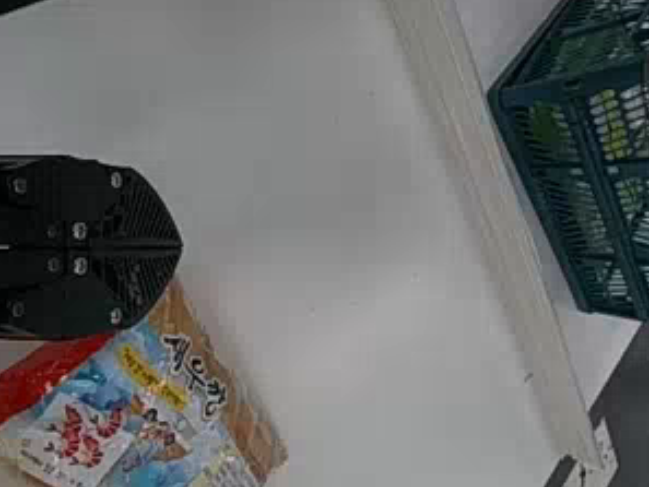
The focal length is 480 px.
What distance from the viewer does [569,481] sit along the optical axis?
7.188ft

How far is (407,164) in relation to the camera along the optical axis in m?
0.363

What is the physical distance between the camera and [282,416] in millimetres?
311

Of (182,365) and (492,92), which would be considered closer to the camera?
(182,365)

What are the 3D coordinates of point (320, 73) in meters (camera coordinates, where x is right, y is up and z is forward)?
(-0.003, 0.111, 0.309)

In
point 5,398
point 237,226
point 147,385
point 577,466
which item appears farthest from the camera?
point 577,466

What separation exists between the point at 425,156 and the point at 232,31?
17.5 centimetres

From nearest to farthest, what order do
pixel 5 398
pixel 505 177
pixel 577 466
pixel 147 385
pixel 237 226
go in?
pixel 5 398 < pixel 147 385 < pixel 237 226 < pixel 505 177 < pixel 577 466

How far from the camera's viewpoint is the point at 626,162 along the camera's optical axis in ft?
1.262

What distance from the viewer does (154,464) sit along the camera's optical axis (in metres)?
0.217

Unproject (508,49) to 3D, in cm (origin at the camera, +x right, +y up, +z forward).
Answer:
(17.1, 18.2, 44.3)

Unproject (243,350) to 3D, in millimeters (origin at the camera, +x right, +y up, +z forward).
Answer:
(-50, -66, 290)

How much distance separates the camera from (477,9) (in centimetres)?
41.1

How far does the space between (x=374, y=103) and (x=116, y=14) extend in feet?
0.575

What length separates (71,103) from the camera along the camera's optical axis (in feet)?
0.739

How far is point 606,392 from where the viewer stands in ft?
7.723

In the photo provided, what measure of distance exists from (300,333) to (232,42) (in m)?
0.184

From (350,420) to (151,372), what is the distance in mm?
178

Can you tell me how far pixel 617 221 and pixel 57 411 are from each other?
1.463 ft

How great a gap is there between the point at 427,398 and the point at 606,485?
2721 millimetres

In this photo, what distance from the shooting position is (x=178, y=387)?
22.6cm

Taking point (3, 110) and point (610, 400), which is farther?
point (610, 400)

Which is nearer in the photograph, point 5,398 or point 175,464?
point 5,398
